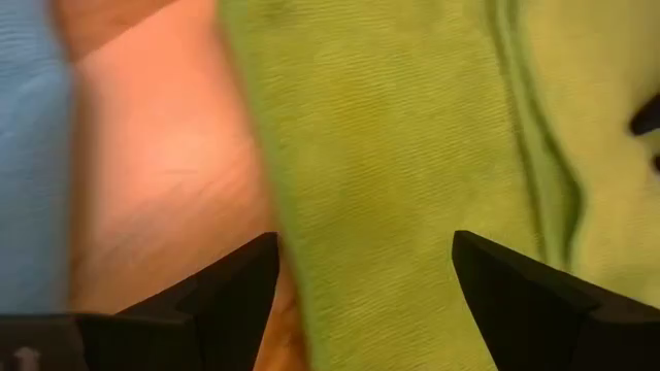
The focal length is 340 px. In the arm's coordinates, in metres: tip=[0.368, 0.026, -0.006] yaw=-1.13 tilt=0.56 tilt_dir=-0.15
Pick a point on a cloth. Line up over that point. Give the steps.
Cloth: pixel (35, 81)
Spot straight below the gripper: (363, 246)
Offset right in the picture ≈ -0.092 m
Offset up in the picture ≈ 0.044 m
Picture right, in the arm's axes = (cos(yaw), sin(yaw)) = (cos(-1.13), sin(-1.13)) = (0.427, -0.904)
Picture up, in the arm's axes = (-sin(yaw), cos(yaw)) = (0.904, 0.427)
Move = offset right × picture right + offset up × picture up = -0.092 × (0.427, -0.904) + 0.044 × (0.904, 0.427) = (0.000, 0.102) m
Goal = tip + move = (0.368, 0.026) + (0.000, 0.102) = (0.368, 0.128) m
Length of the move = √(0.000² + 0.102²) = 0.102 m
Lined up to begin with (within 0.02 m)? 0.102 ≥ 0.02, so no
